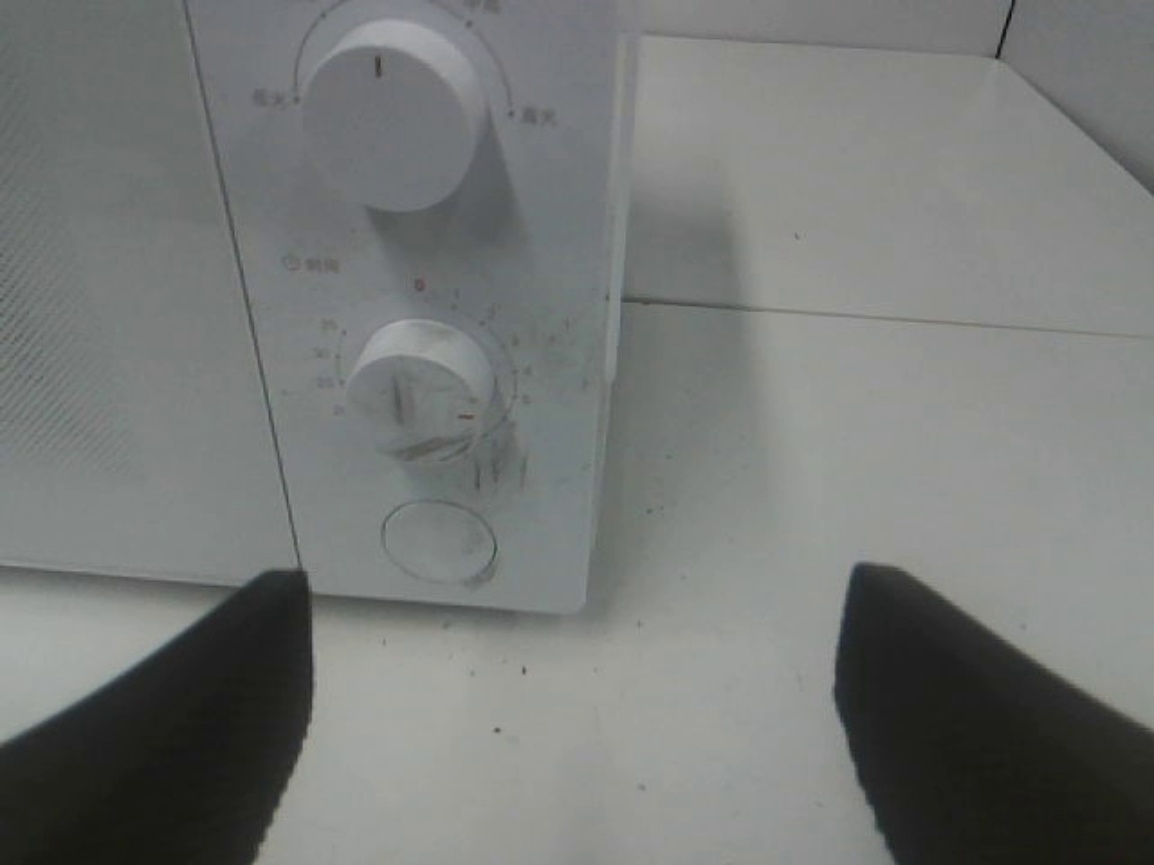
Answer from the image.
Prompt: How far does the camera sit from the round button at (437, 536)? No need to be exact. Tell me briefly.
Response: Looking through the camera, the round button at (437, 536) is about 28 cm away.

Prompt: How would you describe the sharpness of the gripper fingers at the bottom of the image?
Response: Blurry and out of focus

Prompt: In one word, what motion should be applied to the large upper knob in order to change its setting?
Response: Rotate

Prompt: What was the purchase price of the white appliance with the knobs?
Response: The photo cannot tell.

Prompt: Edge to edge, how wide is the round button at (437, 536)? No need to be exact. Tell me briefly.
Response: The round button at (437, 536) measures 4 cm across.

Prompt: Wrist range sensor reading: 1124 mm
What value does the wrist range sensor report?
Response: The wrist range sensor reports 1124 mm.

